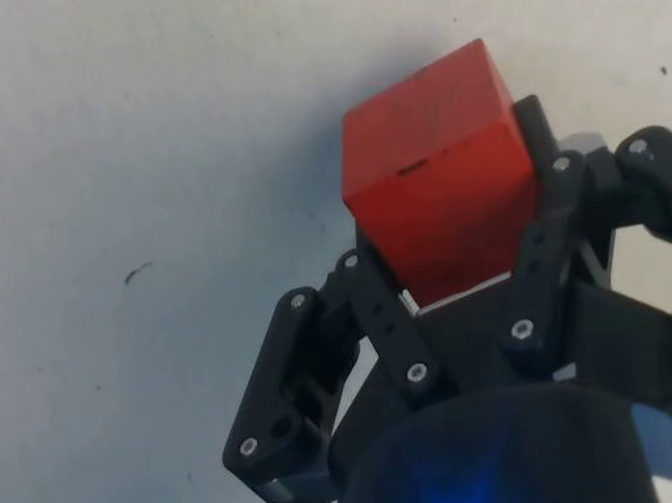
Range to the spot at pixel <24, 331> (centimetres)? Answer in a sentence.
From where the picture was taken, the spot at pixel <24, 331> is about 35.0 centimetres away.
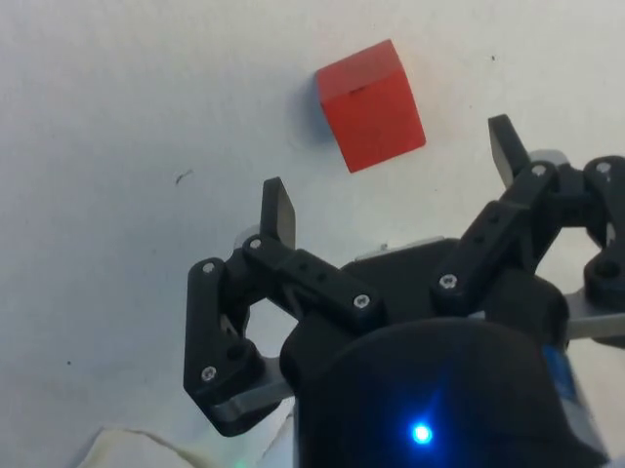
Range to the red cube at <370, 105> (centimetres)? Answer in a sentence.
From where the picture was taken, the red cube at <370, 105> is about 33.0 centimetres away.
